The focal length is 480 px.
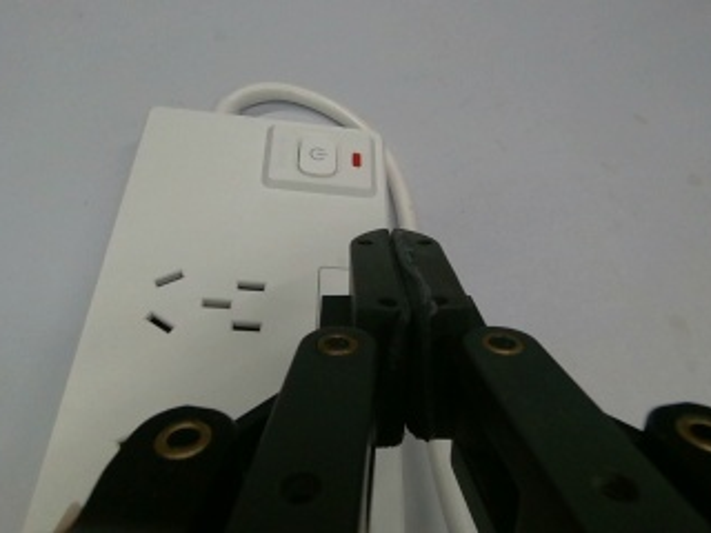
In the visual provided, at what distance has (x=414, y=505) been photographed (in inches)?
5.47

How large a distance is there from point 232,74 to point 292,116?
38mm

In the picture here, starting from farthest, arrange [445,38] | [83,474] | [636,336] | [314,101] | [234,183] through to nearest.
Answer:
[445,38] → [314,101] → [636,336] → [234,183] → [83,474]

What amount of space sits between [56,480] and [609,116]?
0.274 m

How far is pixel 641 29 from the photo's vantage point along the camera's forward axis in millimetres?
298

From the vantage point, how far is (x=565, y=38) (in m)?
0.278

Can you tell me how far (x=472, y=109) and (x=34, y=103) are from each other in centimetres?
19.0

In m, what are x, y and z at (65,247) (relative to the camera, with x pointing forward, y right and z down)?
(0.164, -0.099, -0.006)

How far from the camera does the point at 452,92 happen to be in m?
0.236

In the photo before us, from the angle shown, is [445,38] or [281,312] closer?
[281,312]

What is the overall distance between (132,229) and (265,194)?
0.137ft

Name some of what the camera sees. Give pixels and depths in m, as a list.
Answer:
- red light (358, 161): 0.169 m
- switch button (318, 158): 0.166 m
- white power strip (187, 234): 0.146 m

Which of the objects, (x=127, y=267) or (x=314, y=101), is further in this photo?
(x=314, y=101)

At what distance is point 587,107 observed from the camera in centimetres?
24.8

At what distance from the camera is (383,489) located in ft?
0.384

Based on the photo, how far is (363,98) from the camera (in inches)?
8.81

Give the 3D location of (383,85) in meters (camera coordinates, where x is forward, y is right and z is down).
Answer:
(0.231, 0.013, -0.087)

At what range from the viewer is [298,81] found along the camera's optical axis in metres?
0.224
